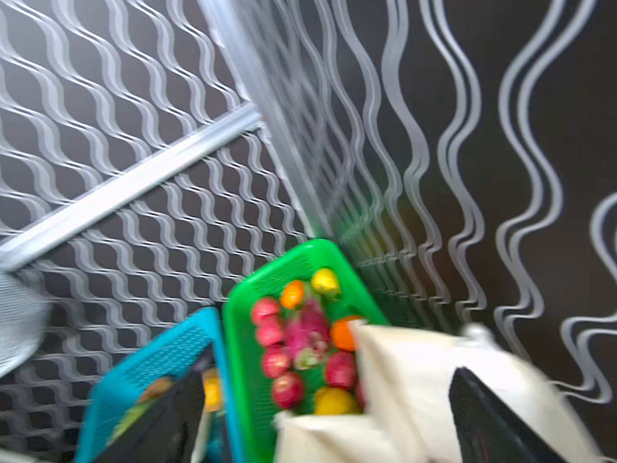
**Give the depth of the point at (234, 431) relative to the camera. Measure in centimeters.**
43.2 centimeters

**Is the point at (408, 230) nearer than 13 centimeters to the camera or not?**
no

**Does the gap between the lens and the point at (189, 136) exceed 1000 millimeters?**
no

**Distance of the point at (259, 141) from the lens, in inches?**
21.7 inches

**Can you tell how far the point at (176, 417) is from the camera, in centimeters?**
8.1 centimeters

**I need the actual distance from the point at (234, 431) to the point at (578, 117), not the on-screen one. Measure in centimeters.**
49.9 centimeters

